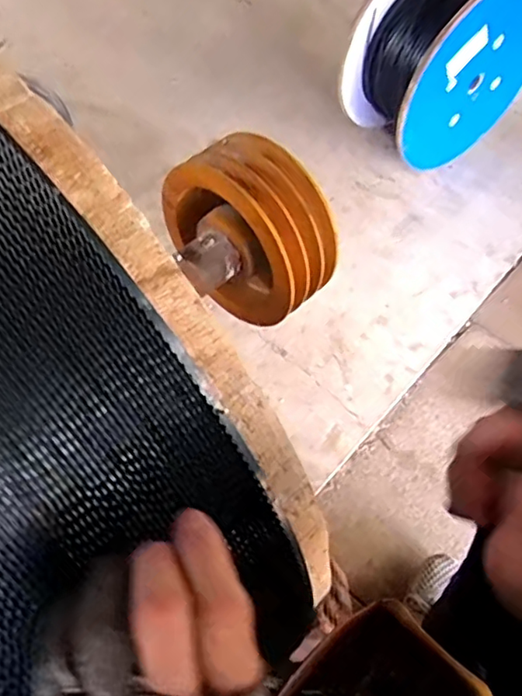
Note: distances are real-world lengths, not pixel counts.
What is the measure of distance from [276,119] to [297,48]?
0.25 metres

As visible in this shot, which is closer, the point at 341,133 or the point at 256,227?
the point at 256,227

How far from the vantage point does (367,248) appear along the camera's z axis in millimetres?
1284

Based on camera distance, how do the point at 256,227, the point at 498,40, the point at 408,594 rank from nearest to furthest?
the point at 256,227 < the point at 408,594 < the point at 498,40

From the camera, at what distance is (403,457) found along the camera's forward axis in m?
1.02

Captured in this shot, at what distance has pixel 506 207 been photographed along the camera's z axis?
4.403 ft

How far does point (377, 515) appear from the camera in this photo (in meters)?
0.95

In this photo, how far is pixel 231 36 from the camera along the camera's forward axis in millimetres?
1677

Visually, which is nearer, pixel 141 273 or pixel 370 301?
pixel 141 273

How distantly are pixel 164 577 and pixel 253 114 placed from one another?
4.777ft

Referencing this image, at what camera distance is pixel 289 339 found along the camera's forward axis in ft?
3.72

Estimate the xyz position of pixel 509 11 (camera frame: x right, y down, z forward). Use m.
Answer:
(0.481, -0.651, 1.173)

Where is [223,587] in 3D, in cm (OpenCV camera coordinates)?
(-1.4, 8.9, 21.8)

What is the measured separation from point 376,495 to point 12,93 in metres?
0.83

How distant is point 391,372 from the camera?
1120mm

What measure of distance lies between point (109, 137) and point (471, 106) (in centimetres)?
84.2

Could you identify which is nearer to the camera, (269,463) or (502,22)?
(269,463)

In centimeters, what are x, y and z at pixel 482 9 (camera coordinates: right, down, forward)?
(40.9, -62.5, 111.9)

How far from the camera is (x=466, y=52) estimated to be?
1.20m

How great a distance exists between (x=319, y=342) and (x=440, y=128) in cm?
60.1

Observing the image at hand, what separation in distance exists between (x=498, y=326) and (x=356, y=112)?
622 mm

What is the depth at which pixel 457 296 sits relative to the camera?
1.24 meters

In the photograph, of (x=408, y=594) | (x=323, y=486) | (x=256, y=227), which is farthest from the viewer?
(x=323, y=486)
